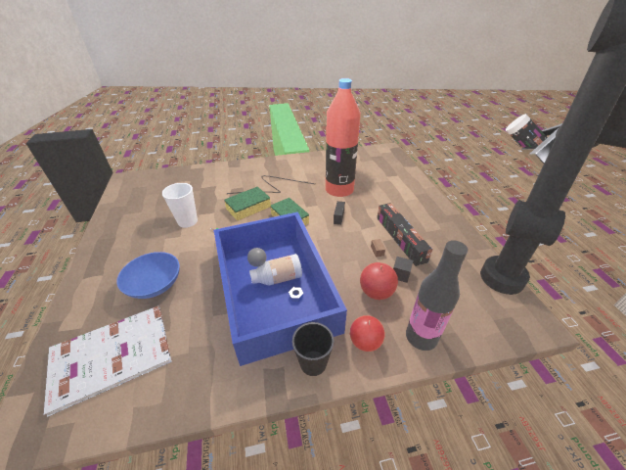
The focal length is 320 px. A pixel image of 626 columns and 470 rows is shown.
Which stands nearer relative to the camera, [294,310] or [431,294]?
[431,294]

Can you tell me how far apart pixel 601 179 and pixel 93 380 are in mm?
2883

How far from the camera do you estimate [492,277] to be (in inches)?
26.70

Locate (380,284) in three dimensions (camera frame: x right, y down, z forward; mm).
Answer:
(133, 96, 630)

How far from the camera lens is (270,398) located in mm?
529

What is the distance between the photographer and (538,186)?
56.7cm

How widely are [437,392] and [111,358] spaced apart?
103.1 centimetres

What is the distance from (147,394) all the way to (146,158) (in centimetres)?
231.3

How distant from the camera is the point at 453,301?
1.634ft

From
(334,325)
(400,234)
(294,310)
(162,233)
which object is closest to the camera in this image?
(334,325)

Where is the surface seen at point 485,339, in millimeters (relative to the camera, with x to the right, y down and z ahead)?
(324, 195, 605)

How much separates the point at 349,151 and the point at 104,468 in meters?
1.19

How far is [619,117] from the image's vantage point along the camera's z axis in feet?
1.83

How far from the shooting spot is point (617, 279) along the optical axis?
1.51m

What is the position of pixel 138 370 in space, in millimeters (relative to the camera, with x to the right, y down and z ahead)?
(-300, 233, 555)

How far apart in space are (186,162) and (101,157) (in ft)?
2.37

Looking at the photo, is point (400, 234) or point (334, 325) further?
point (400, 234)

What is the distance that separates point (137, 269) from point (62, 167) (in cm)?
135.4

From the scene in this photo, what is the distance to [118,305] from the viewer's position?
0.67 meters

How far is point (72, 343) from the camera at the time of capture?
1.952 feet

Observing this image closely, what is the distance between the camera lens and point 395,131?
2764mm

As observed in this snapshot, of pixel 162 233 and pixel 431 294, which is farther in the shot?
pixel 162 233

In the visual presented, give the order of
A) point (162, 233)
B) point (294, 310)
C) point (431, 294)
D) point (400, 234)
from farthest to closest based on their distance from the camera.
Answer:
point (162, 233), point (400, 234), point (294, 310), point (431, 294)
